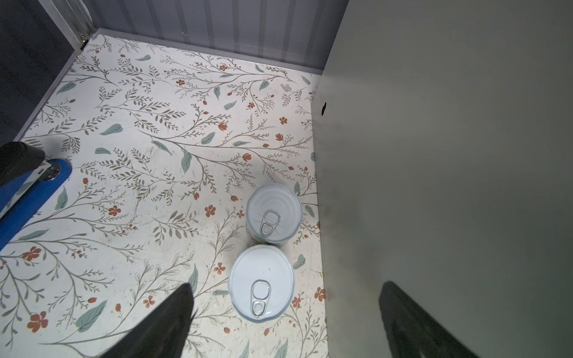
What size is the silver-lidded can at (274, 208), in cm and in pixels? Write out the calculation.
Physical span ≈ 7.4 cm
Opposite edges: (270, 243), (278, 184)
Span in the image = √((278 − 270)² + (243 − 184)²) = 60 px
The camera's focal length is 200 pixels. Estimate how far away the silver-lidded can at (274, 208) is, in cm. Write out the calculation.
Distance = focal length × physical span / span in the image = 200 × 7.4 / 60 = 24.7 cm
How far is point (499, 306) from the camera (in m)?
0.090
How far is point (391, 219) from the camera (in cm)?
16.4
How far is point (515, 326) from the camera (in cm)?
8.4
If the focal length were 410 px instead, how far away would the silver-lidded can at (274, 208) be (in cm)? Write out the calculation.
Distance = focal length × physical span / span in the image = 410 × 7.4 / 60 = 50.6 cm
